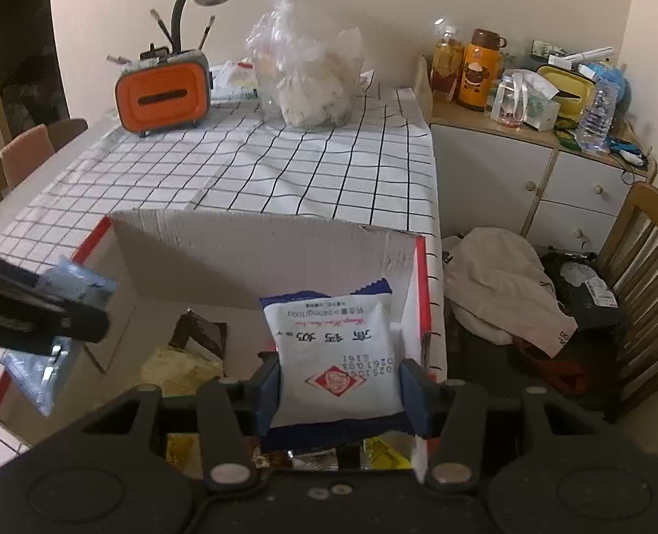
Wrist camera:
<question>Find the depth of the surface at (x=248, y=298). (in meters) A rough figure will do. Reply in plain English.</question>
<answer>The depth of the surface at (x=248, y=298) is 0.35 m.</answer>
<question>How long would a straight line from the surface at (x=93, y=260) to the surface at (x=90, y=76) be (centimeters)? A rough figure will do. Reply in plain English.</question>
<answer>The Euclidean distance from the surface at (x=93, y=260) to the surface at (x=90, y=76) measures 119 cm.</answer>
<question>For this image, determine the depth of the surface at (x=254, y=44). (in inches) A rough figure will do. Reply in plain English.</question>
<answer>Along the camera's viewing axis, the surface at (x=254, y=44) is 23 in out.</answer>
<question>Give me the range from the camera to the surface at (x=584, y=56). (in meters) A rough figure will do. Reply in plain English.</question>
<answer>The surface at (x=584, y=56) is at a depth of 0.71 m.</answer>
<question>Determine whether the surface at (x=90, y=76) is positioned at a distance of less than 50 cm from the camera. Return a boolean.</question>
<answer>false</answer>
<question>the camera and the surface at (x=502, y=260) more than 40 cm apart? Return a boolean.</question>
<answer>true</answer>
